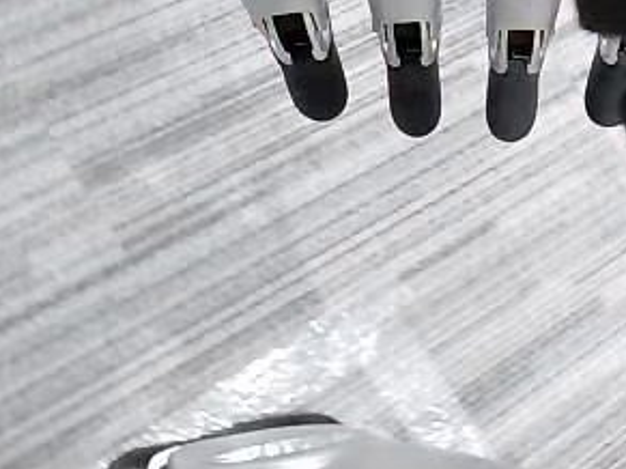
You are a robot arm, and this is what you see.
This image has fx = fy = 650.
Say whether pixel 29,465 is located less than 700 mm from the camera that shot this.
Yes.
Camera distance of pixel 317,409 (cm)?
56.0
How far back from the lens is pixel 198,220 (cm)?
61.1
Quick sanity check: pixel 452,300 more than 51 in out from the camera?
No.
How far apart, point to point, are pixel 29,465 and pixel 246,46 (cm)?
39.9
